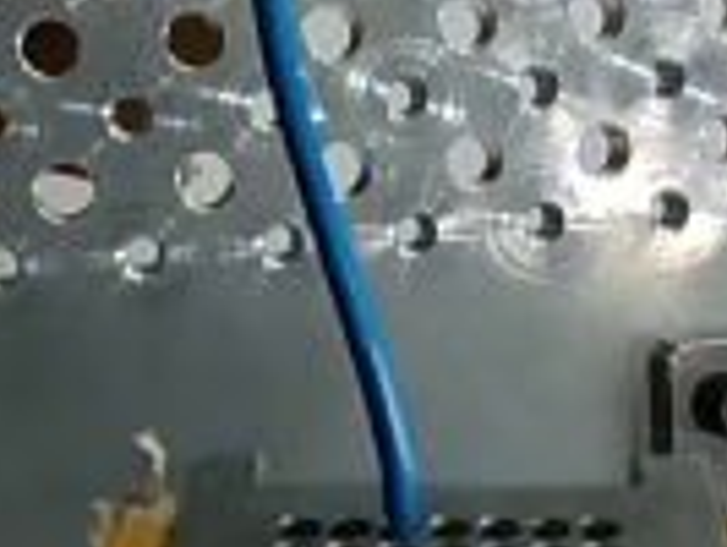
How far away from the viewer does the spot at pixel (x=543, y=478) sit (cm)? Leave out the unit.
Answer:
25.2
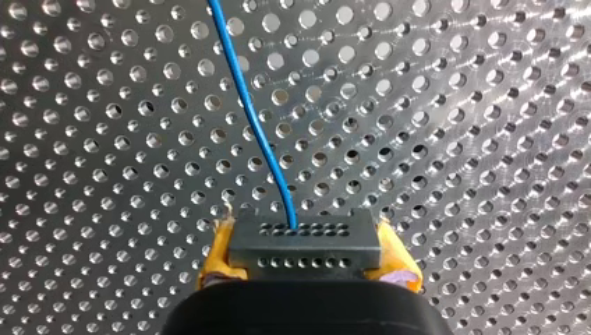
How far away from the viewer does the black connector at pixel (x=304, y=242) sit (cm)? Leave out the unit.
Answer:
11.5
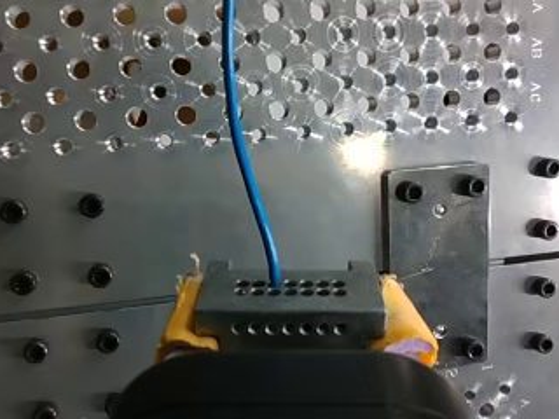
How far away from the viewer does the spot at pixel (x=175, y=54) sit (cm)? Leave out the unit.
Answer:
21.8
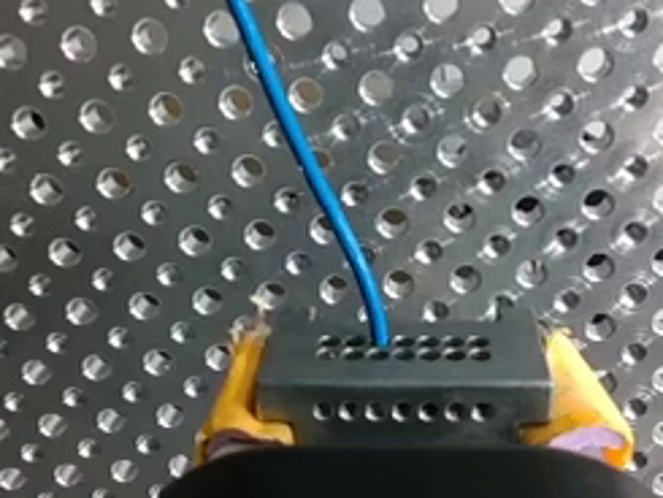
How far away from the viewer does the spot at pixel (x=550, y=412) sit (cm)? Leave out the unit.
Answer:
10.9
